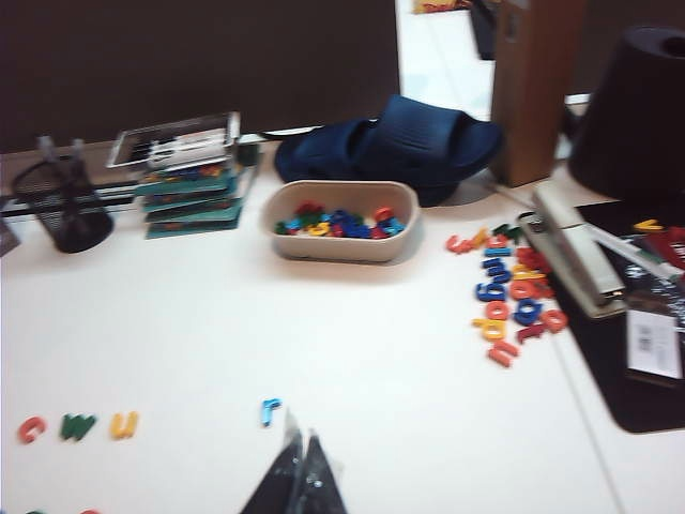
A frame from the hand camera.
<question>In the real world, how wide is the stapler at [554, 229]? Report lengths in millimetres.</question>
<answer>Looks like 50 mm.</answer>
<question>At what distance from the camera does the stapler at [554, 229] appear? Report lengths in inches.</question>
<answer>Estimated at 20.4 in.</answer>
